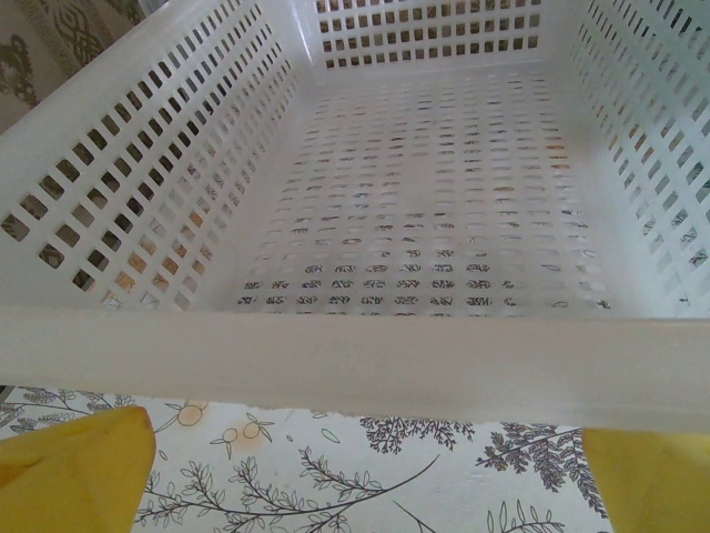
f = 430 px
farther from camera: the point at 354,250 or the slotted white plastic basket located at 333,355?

the point at 354,250

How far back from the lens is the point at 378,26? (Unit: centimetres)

roughly 33.2 centimetres

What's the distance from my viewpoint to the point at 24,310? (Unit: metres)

roughly 0.091 metres

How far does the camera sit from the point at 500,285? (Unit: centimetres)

roughly 19.2 centimetres

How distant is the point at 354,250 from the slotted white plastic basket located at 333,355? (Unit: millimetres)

roughly 156 millimetres

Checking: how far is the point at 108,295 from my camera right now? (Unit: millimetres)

roughly 168 millimetres

